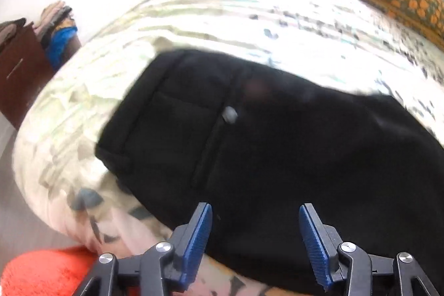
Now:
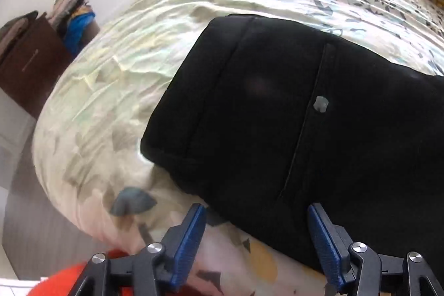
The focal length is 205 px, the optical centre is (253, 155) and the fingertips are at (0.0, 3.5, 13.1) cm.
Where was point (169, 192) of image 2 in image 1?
[112, 192]
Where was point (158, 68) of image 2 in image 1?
[117, 95]
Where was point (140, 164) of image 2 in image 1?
[95, 171]
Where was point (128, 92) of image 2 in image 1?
[93, 113]
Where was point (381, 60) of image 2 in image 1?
[299, 79]
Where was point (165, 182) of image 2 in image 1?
[111, 184]
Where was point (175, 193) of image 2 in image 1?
[116, 193]
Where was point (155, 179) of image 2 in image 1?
[104, 182]
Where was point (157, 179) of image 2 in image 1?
[105, 182]
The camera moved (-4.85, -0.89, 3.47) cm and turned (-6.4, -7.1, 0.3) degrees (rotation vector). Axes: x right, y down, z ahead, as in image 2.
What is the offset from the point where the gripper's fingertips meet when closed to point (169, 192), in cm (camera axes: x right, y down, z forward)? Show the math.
In image 1: (112, 192)
Lens distortion: too large to triangulate
Depth by eye ≈ 13.6 cm
Right of the camera ≈ -6.0 cm
Down from the camera ≈ 2.7 cm
Offset = (right, down, depth) - fingertips = (-6.0, 2.7, 13.6) - (0.0, 3.5, 13.1) = (-6.0, -0.8, 0.5) cm
Would closing now pinch that exact spot? no
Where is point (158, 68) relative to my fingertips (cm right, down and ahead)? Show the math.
In image 1: (117, 95)
Lens distortion: too large to triangulate
Depth by eye ≈ 20.0 cm
Right of the camera ≈ -10.9 cm
Down from the camera ≈ -9.8 cm
Offset = (right, down, depth) - fingertips = (-10.9, -9.8, 20.0) - (0.0, 3.5, 13.1) = (-10.9, -13.3, 6.9) cm
Would closing now pinch that exact spot? no
